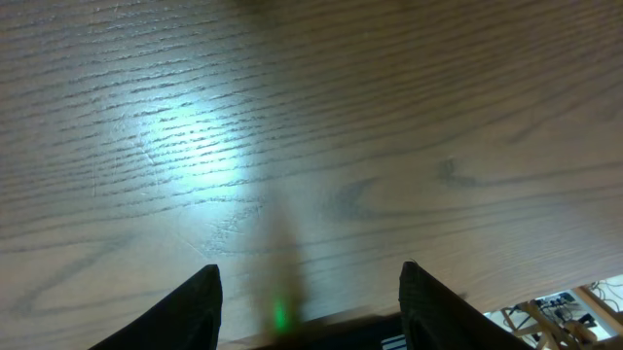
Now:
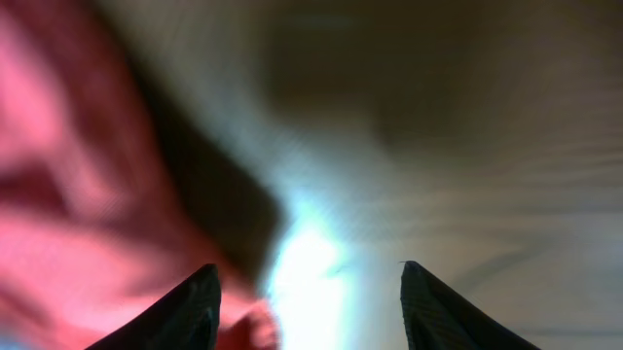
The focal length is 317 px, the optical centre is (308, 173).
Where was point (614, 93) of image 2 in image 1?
[276, 99]
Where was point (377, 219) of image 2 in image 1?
[135, 205]
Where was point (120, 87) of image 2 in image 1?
out of view
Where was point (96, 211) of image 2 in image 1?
out of view
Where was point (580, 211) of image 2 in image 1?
[286, 175]
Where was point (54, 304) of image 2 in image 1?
out of view
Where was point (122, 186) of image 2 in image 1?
out of view
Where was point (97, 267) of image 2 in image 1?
out of view
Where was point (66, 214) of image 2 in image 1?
out of view
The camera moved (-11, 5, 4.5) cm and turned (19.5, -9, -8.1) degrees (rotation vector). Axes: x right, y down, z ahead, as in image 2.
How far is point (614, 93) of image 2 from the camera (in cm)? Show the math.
Same point in image 1: (276, 99)
Lens distortion: small
With the camera's turn undone = (276, 99) rotated by (-19.5, 9, 8.1) degrees = (329, 208)
Parallax in x = 329 - 614 = -285 px
Pixels from centre = 329 - 308 = 21 px
Depth = (focal length * move right - pixels from centre * move ahead) / parallax = (317 * (-11) - 21 * 4.5) / (-285) = (-3487 - 94.5) / (-285) = -3581.5 / (-285) = 12.6 cm
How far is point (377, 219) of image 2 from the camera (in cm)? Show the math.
Same point in image 1: (135, 205)
Lens distortion: small
With the camera's turn undone = (135, 205) rotated by (-19.5, 9, 8.1) degrees = (174, 293)
Parallax in x = 174 - 377 = -203 px
Pixels from centre = 174 - 308 = -134 px
Depth = (focal length * move right - pixels from centre * move ahead) / parallax = (317 * (-11) - (-134) * 4.5) / (-203) = (-3487 - (-603)) / (-203) = -2884 / (-203) = 14.2 cm
